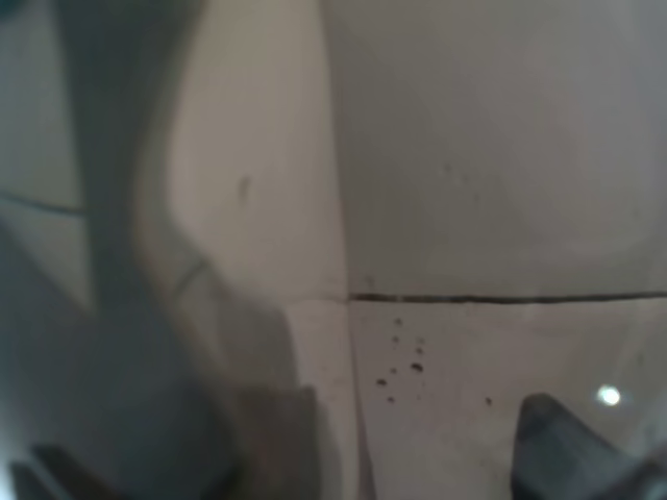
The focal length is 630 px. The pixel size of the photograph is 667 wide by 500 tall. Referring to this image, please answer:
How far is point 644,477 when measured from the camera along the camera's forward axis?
0.285 ft
